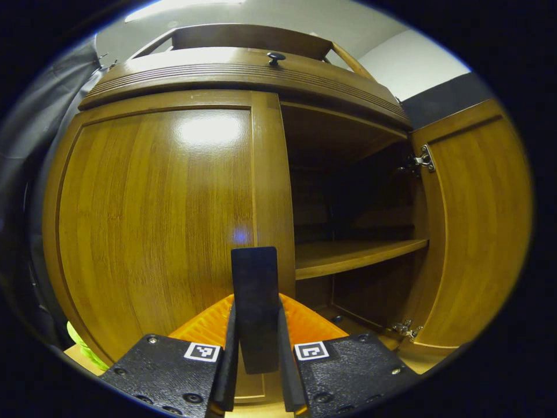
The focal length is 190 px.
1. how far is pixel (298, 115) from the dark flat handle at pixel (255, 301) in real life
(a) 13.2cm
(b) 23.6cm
(b) 23.6cm
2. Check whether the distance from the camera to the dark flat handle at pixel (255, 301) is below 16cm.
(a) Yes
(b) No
(a) Yes
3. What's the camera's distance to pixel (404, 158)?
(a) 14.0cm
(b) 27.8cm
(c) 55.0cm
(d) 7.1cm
(b) 27.8cm
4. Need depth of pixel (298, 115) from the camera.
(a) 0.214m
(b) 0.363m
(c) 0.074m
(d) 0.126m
(a) 0.214m
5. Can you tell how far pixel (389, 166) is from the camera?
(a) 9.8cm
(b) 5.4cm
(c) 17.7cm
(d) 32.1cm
(d) 32.1cm
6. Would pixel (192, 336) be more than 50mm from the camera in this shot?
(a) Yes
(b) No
(a) Yes
